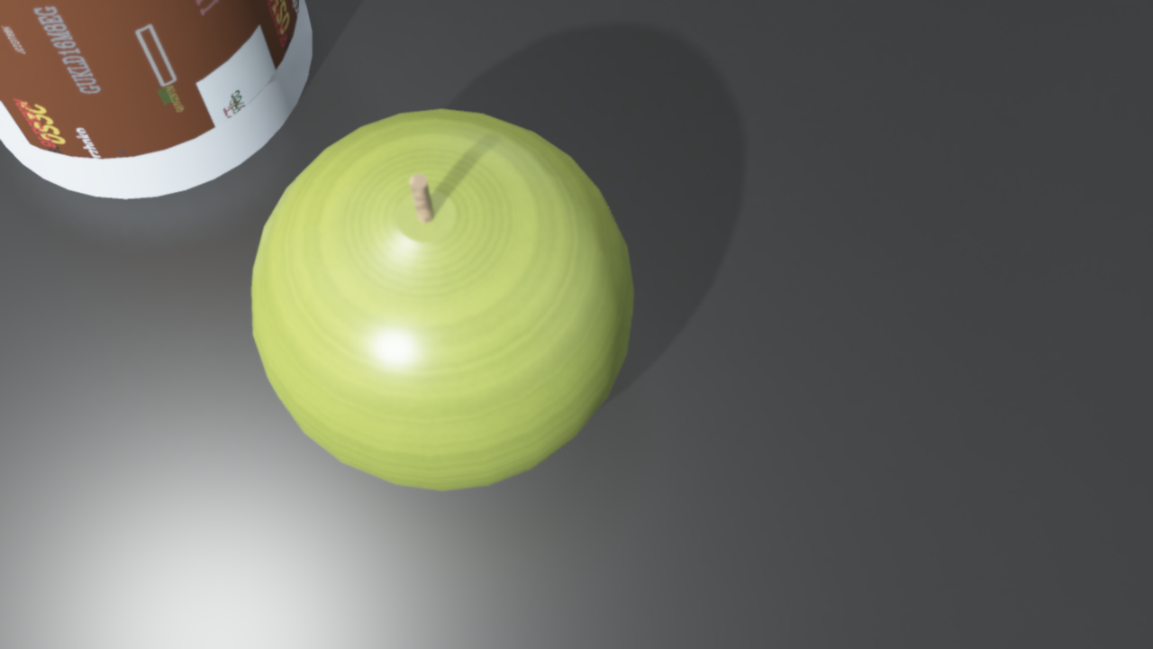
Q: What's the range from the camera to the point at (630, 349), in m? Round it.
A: 0.27
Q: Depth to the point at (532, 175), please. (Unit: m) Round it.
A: 0.22
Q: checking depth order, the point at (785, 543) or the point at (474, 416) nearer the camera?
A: point at (474, 416)
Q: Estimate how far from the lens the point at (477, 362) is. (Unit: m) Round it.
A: 0.21
